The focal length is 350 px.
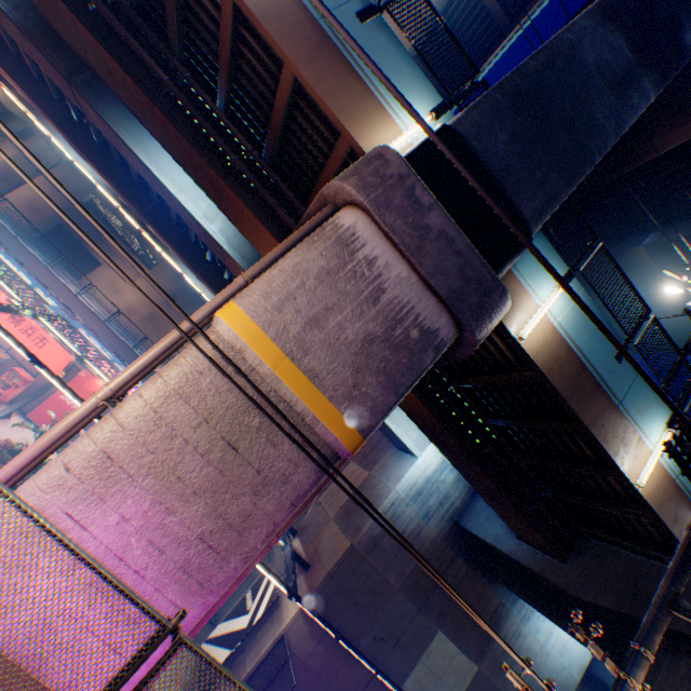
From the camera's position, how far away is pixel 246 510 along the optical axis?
5.18 m

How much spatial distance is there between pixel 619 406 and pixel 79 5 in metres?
17.2

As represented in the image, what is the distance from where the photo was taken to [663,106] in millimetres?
14477

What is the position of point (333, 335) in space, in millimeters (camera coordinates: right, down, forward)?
(-209, -172, 5805)

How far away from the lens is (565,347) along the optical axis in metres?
8.45

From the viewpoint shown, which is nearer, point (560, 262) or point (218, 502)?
point (218, 502)

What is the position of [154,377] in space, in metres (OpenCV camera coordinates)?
(-2.80, 0.47, 5.07)

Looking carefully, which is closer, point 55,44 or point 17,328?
point 55,44

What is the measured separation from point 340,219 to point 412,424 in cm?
1268

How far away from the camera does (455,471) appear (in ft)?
56.4

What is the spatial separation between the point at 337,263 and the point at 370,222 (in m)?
1.04

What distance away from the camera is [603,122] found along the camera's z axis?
8.61 m

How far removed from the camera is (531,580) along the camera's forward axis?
13.8m

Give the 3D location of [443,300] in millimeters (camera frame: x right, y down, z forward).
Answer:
(1835, -841, 6488)

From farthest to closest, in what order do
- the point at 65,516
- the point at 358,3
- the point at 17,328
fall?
the point at 17,328 → the point at 358,3 → the point at 65,516

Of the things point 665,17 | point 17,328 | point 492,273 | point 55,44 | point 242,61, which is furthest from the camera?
point 17,328

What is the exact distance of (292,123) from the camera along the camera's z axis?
8.48 metres

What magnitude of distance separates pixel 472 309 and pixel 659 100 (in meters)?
16.3

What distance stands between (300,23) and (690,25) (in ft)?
39.5

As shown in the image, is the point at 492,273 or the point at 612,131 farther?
the point at 612,131

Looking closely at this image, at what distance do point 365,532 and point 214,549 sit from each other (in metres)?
12.1

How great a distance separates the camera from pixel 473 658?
16562 mm

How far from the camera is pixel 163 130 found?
33.0 feet
